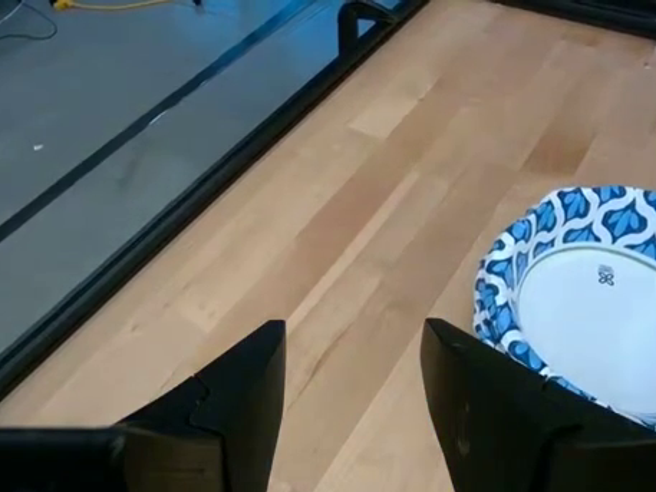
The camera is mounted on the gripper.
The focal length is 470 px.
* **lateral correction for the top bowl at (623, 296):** 20.8 cm right
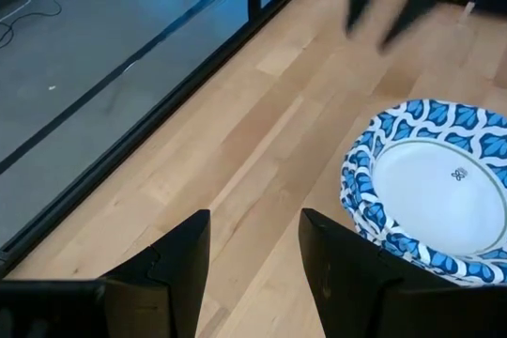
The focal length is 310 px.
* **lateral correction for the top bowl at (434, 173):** 20.7 cm right
